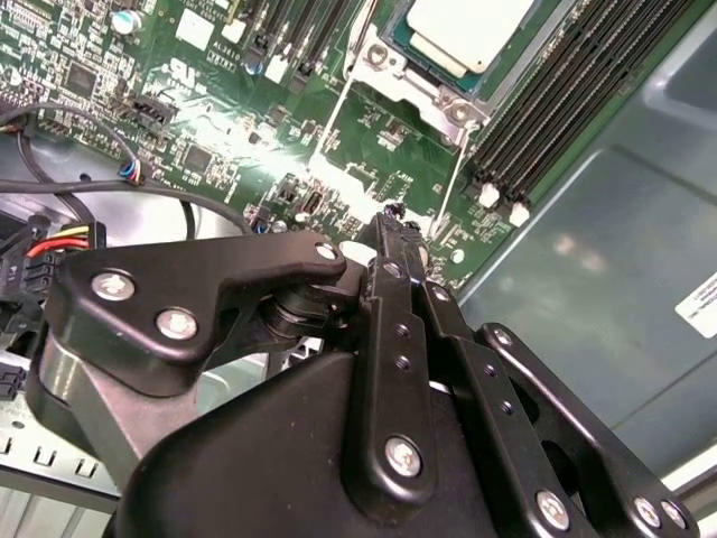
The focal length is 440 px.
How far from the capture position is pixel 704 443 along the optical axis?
115 mm

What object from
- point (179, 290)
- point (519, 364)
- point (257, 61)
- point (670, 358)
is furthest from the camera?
point (257, 61)

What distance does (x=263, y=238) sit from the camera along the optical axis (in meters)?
0.107

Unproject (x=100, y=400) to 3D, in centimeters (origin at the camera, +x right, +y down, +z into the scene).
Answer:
(-3.8, 2.0, 6.5)

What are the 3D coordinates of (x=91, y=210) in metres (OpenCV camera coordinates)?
(-0.148, -0.031, 0.244)

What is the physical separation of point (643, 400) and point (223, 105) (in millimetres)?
205

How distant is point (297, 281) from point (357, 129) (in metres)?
0.130

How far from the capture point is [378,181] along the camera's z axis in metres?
0.229

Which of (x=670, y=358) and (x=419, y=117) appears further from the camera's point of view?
(x=419, y=117)

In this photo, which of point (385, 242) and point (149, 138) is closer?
point (385, 242)

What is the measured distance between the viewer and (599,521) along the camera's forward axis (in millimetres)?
83

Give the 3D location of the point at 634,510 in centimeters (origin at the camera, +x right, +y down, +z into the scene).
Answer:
(5.1, 4.4, 8.0)

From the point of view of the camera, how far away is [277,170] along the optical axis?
223 millimetres

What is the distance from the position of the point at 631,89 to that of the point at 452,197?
0.318 feet

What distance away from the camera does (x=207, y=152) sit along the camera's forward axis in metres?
0.217

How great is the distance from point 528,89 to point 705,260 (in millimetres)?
105

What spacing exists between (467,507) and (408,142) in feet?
0.588

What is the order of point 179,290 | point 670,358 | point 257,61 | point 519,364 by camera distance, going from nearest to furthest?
point 179,290, point 519,364, point 670,358, point 257,61

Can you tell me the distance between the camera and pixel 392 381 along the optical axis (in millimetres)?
78

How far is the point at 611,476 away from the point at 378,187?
0.559 feet

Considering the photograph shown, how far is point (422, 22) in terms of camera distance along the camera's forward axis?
7.24 inches

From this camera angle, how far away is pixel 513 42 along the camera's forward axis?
0.638 feet

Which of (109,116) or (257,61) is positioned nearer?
(257,61)
